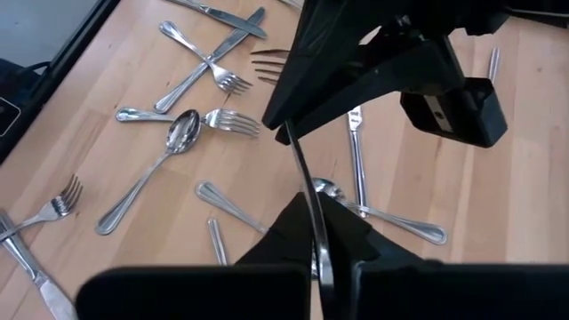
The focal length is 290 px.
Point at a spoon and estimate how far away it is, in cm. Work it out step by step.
Pixel: (184, 128)
Opposite edges: (102, 235), (198, 114)
Size in the image = sqrt((198 - 102)**2 + (235 - 114)**2) = 154 px
Actual size ~ 17.8 cm
Depth = focal length * actual size / size in the image = 290 * 17.8 / 154 = 33.5 cm
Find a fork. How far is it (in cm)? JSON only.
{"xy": [58, 208], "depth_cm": 33.5}
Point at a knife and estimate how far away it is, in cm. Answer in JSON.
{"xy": [224, 17], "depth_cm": 44.4}
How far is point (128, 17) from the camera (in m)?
0.445
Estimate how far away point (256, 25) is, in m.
0.441
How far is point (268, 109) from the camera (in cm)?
13.1
